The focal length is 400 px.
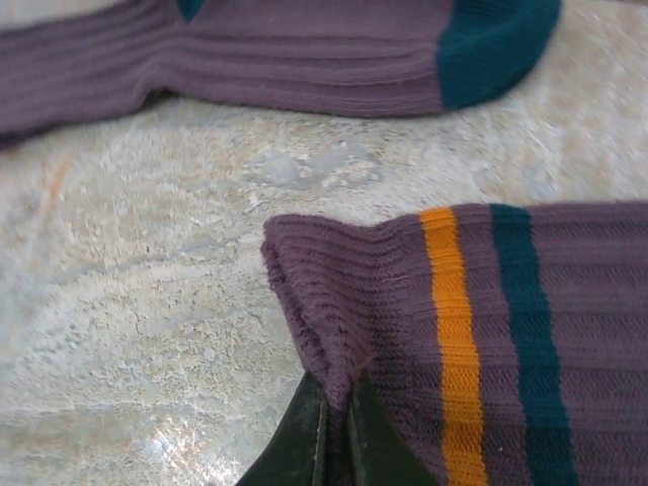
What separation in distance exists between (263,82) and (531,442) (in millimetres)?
151

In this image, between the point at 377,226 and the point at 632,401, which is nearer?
the point at 632,401

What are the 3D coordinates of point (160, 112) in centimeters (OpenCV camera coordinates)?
(-7.9, -6.2, 18.6)

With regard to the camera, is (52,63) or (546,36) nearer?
(546,36)

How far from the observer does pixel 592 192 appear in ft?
0.398

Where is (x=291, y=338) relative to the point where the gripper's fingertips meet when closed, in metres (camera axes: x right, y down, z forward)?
(-0.014, -0.005, 0.029)

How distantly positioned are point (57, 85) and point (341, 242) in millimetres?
184

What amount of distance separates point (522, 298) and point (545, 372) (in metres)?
0.018

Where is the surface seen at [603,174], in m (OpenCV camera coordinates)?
(0.086, -0.022, 0.123)

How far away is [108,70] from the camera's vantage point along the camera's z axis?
19.3 centimetres

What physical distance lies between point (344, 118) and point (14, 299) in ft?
0.497

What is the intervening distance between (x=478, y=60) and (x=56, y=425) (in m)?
0.188

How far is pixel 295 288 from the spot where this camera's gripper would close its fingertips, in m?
0.026

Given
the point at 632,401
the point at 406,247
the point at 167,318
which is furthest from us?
the point at 167,318

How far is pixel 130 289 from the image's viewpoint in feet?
0.482

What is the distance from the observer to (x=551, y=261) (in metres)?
0.103

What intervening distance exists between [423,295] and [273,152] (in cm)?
8.6

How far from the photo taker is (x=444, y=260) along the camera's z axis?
0.111 metres

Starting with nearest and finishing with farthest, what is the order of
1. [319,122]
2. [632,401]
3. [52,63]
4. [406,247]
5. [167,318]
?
1. [632,401]
2. [406,247]
3. [167,318]
4. [319,122]
5. [52,63]

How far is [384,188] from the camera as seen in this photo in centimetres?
13.9

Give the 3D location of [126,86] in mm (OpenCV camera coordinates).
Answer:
(-96, -74, 186)

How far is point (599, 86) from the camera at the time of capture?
136mm

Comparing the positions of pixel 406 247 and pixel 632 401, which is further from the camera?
pixel 406 247

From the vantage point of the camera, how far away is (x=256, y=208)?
0.149m

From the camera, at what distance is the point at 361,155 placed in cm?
14.8

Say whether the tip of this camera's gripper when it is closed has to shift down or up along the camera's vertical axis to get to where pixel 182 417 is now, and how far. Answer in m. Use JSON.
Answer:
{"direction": "down", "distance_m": 0.019}

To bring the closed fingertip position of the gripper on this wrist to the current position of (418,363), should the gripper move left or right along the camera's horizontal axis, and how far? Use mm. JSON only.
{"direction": "right", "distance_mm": 21}
